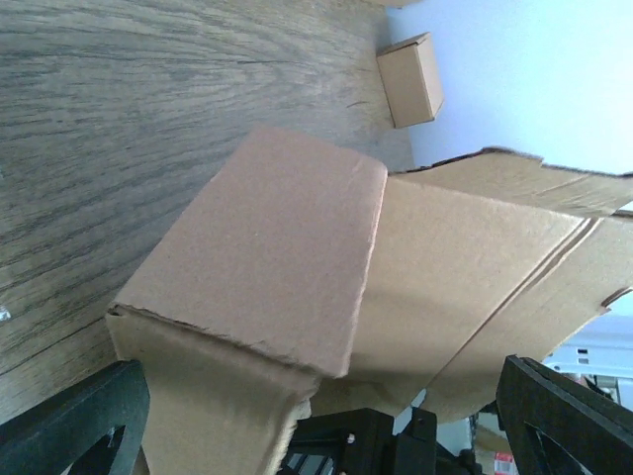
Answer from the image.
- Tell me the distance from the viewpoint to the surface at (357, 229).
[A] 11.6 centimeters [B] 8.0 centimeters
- A
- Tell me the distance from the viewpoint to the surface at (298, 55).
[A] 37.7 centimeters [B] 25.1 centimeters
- A
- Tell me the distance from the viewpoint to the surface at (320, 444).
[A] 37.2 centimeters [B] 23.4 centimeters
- B
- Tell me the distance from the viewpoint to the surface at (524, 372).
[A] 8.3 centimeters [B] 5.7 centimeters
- A
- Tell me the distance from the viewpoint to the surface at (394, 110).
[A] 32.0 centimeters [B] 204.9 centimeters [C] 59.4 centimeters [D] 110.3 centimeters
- C
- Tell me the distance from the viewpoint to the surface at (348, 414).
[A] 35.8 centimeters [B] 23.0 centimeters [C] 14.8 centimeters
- B
